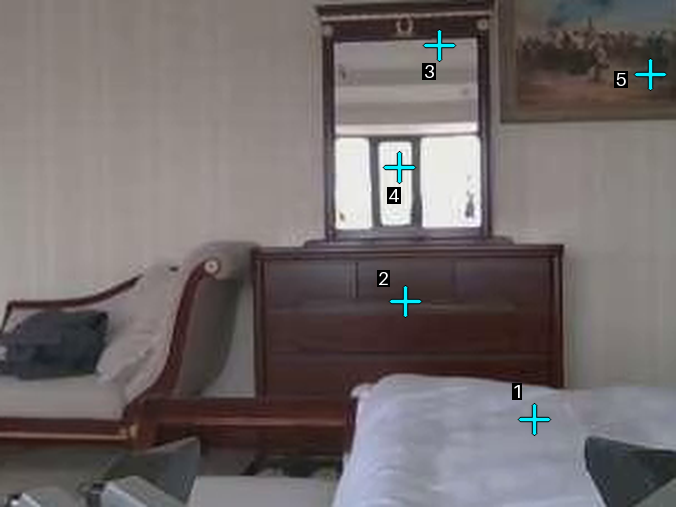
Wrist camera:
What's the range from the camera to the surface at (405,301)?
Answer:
Approximately 3.24 m
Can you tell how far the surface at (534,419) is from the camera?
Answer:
Approximately 1.38 m
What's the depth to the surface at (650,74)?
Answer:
Approximately 3.59 m
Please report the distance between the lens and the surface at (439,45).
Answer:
Approximately 3.64 m
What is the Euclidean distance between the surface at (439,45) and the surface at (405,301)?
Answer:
Approximately 1.12 m
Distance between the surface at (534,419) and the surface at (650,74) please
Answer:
Approximately 2.62 m
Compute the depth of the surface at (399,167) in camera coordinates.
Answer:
Approximately 3.67 m
